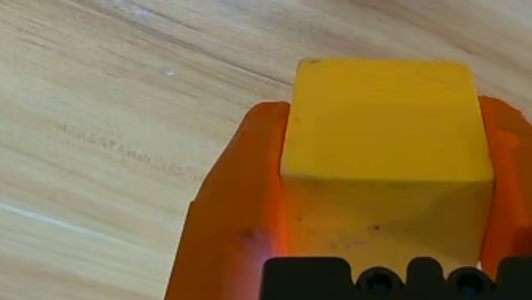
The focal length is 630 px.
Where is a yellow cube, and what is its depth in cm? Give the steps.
Pixel: (387, 165)
Opposite edges: (281, 168), (491, 168)
Apparent span = 491 - 281 = 210 px
True span: about 4.0 cm
Distance = focal length * true span / apparent span = 630 * 4.0 / 210 = 12.0 cm
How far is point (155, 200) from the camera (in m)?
0.248
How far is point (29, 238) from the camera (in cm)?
25.2
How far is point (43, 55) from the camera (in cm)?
21.2
